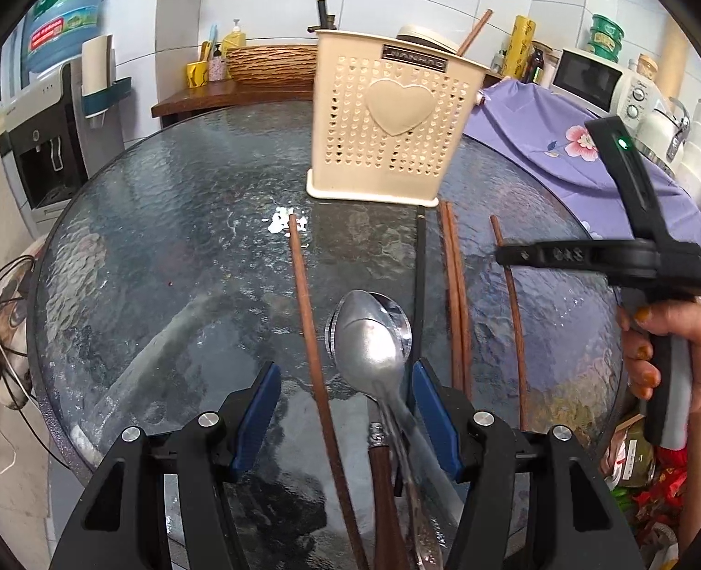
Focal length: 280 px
- distance from the spot at column 583, row 338 to the raised heart located at column 390, row 120 (inches): 10.1
- estimated 3D distance, the shiny steel spoon located at column 371, row 345 to the spot at column 170, row 123 (inches): 38.6
- distance camera to the shiny steel spoon located at column 371, row 345 (inches): 5.3
- depth reading for the raised heart located at column 390, row 120 (inches): 7.9
- viewer distance to the spot at column 404, row 426 (inches): 4.9
- depth to the spot at column 128, row 228 (inches): 8.0
- camera range to the spot at column 170, row 123 (inches): 26.6
- depth to the spot at column 131, row 152 (inches): 12.6
